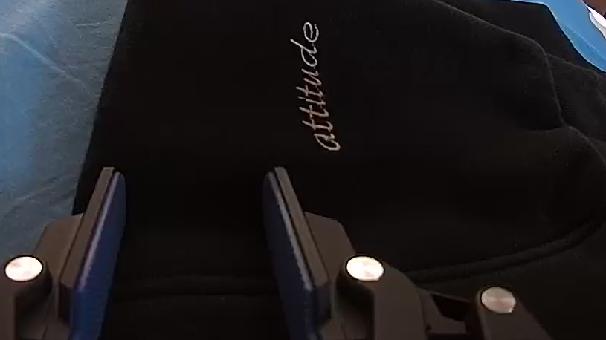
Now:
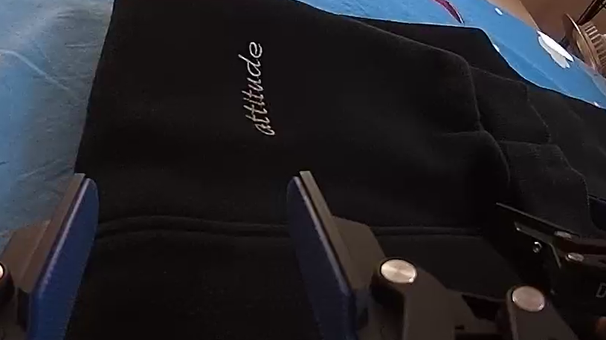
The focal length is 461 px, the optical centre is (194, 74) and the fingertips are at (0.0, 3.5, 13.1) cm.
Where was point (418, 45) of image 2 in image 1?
[491, 27]
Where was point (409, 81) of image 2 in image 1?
[489, 70]
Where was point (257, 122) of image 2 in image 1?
[317, 130]
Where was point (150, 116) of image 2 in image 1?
[182, 127]
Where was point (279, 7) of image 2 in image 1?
out of view
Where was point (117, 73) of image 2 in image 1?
[139, 61]
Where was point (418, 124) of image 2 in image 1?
[501, 124]
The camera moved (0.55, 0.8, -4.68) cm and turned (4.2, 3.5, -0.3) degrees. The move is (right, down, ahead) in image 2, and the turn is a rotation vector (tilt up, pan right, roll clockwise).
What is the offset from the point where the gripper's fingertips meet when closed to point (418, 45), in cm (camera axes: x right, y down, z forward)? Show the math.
Same point in image 1: (491, 27)
Lens distortion: too large to triangulate
Estimated depth: about 25.3 cm
Right of the camera: about 13.4 cm
Down from the camera: about -1.7 cm
From the fingertips = (right, down, depth) - fingertips = (13.4, -1.7, 25.3) - (0.0, 3.5, 13.1) = (13.4, -5.2, 12.2) cm
Between the fingers? no
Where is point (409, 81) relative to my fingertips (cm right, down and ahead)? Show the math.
Same point in image 1: (489, 70)
Lens distortion: too large to triangulate
Estimated depth: about 23.7 cm
Right of the camera: about 12.0 cm
Down from the camera: about 0.4 cm
From the fingertips = (right, down, depth) - fingertips = (12.0, 0.4, 23.7) - (0.0, 3.5, 13.1) = (12.0, -3.1, 10.6) cm
Between the fingers? no
